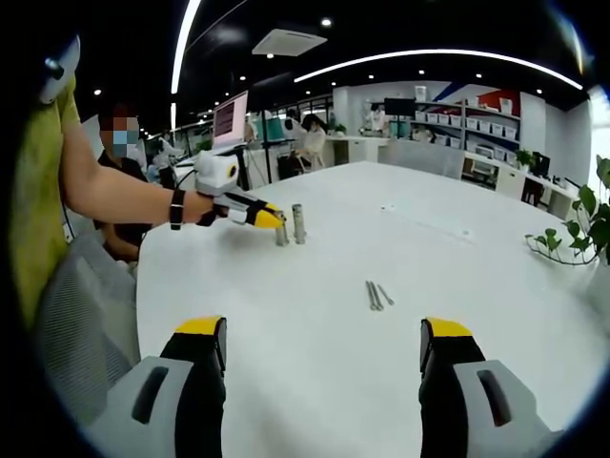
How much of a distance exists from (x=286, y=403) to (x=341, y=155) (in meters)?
4.29

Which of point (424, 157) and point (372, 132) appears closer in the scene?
point (424, 157)

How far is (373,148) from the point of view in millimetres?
3420

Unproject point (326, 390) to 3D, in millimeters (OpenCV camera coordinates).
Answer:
(10, 148, 146)

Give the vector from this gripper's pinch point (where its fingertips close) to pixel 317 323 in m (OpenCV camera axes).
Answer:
(-0.001, 0.046, 0.095)

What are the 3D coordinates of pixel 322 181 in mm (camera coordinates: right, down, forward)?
(28, -198, 772)

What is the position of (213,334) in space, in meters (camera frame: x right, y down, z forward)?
(-0.069, 0.069, 0.111)

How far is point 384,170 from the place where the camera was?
0.94m

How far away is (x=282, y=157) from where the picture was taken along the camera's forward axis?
2.32 m

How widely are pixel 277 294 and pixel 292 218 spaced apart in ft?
0.80

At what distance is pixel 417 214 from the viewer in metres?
0.47

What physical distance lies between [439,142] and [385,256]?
17.461ft

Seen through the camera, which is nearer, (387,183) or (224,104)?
(387,183)

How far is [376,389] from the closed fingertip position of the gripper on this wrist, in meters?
0.10

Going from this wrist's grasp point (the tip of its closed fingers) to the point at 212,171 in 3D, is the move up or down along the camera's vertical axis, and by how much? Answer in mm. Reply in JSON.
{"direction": "up", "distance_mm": 168}

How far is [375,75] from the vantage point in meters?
4.30

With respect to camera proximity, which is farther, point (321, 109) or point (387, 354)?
point (321, 109)

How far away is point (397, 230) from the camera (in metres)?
0.40

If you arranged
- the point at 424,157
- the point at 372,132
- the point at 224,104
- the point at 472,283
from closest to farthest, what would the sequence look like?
the point at 472,283
the point at 224,104
the point at 424,157
the point at 372,132

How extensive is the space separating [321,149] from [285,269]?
2.32 meters

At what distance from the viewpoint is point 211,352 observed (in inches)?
3.67

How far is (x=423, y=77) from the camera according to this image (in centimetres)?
357.1

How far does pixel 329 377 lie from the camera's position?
0.16m

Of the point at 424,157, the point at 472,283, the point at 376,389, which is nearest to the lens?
the point at 376,389

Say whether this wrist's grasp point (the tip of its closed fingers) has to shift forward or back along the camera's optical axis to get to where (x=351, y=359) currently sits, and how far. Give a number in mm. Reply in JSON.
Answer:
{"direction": "forward", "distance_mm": 50}

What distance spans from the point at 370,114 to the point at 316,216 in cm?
529.1

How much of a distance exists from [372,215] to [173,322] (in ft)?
1.51
